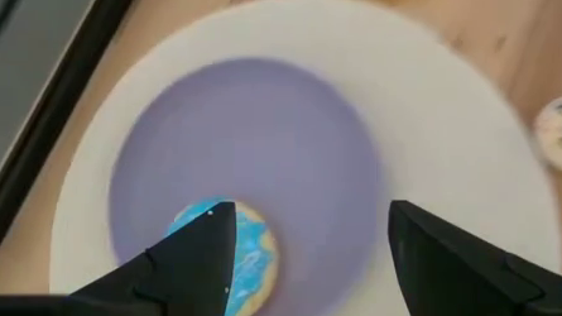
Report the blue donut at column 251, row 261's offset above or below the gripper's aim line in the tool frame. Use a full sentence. The gripper-frame vertical offset from the gripper line to the blue donut at column 251, row 261 comes out to 9 cm down.
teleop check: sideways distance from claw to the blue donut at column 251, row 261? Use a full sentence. Centering the tool tip on the blue donut at column 251, row 261 calls for a sideways translation of 3 cm left.
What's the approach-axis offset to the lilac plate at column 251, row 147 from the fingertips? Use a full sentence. For the fingertips to be even with the lilac plate at column 251, row 147, the arm must advance 19 cm.
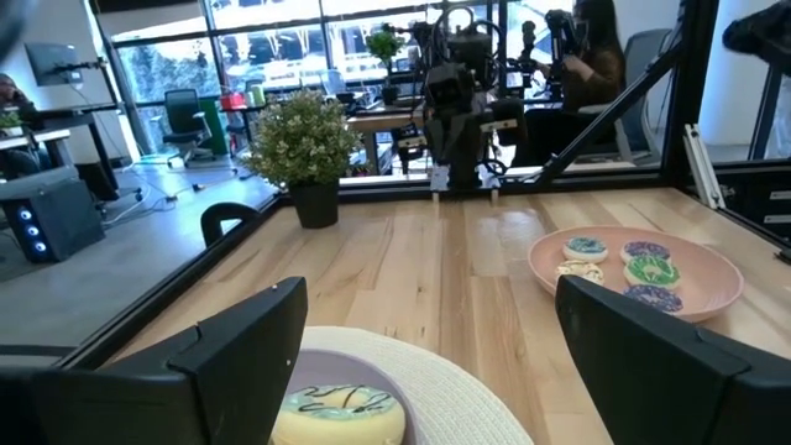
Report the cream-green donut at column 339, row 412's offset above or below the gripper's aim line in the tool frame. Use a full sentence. The gripper-frame vertical offset from the gripper line to the cream-green donut at column 339, row 412 comes out to 13 cm down.
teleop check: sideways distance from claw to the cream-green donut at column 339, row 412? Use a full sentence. Centering the tool tip on the cream-green donut at column 339, row 412 calls for a sideways translation of 4 cm left.
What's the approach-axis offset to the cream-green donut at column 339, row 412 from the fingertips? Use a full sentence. For the fingertips to be even with the cream-green donut at column 339, row 412, the arm must advance 8 cm.
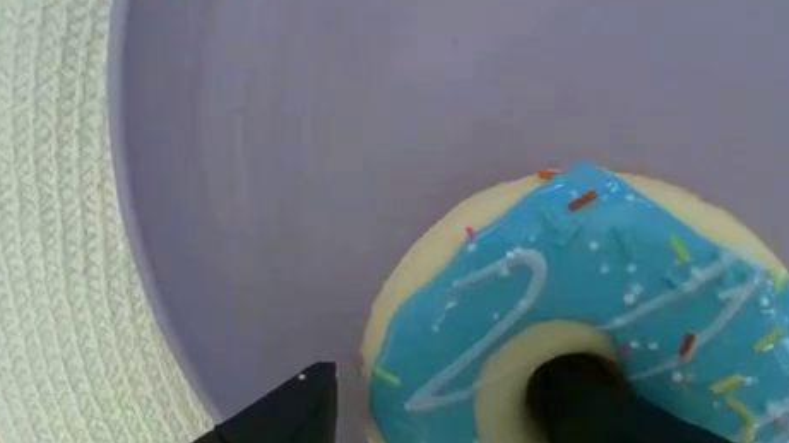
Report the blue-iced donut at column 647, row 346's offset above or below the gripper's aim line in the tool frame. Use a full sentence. The gripper-frame vertical offset from the gripper line to the blue-iced donut at column 647, row 346 comes out to 2 cm up.
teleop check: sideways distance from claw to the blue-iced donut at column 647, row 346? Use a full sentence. Centering the tool tip on the blue-iced donut at column 647, row 346 calls for a sideways translation of 3 cm right.
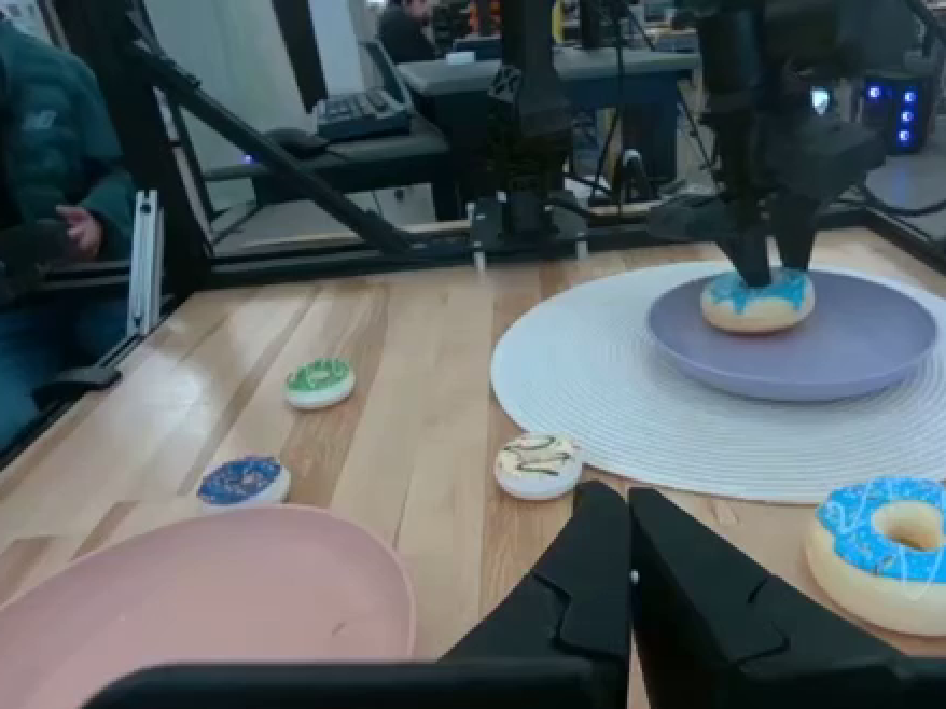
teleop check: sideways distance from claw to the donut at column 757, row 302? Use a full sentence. Centering the tool tip on the donut at column 757, row 302 calls for a sideways translation of 13 cm right.
